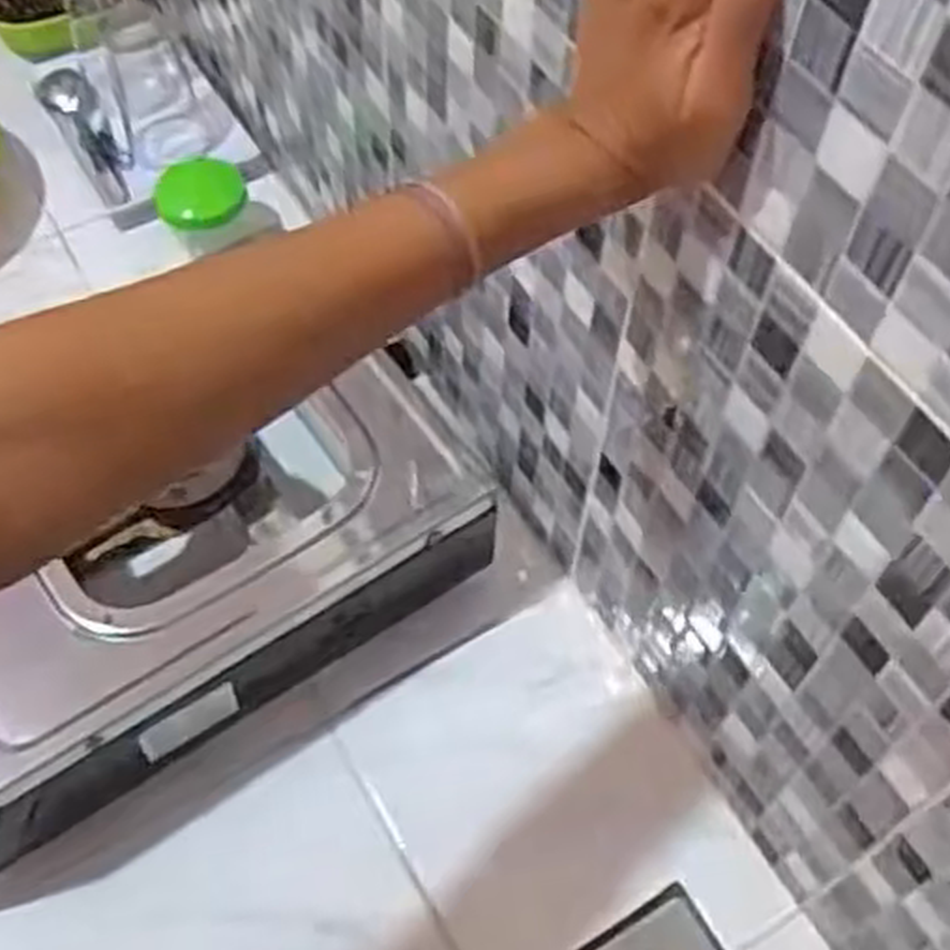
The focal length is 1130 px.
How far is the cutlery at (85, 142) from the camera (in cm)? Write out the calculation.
Endpoints: (48, 72), (131, 200)
True size ≈ 13.3 cm
Size in the image = √((131 - 48)² + (200 - 72)²) = 153 px
Distance = focal length · true size / size in the image = 1130 · 13.3 / 153 = 98.2 cm
